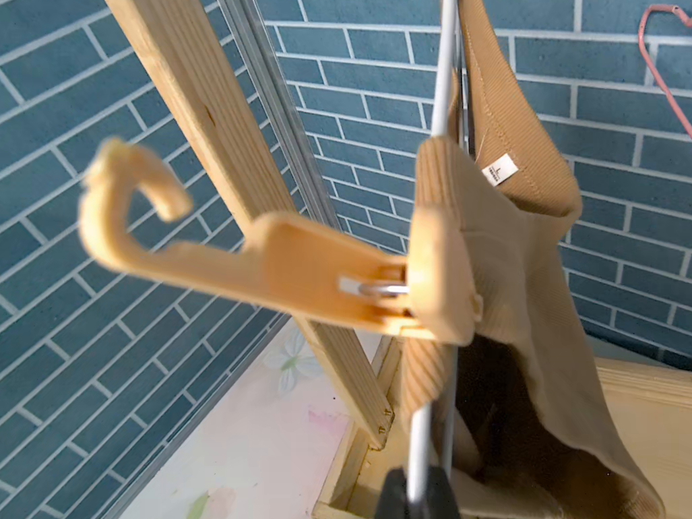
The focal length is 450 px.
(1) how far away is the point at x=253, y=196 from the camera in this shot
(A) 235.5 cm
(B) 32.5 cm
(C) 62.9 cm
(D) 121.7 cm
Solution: B
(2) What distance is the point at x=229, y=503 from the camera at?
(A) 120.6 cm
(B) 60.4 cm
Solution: B
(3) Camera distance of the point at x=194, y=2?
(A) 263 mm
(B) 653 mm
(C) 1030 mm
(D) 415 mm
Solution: A
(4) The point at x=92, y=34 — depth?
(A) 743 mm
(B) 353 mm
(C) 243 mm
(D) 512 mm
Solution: D
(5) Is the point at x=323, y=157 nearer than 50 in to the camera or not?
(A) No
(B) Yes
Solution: B
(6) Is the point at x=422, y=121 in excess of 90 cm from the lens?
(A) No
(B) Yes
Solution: A
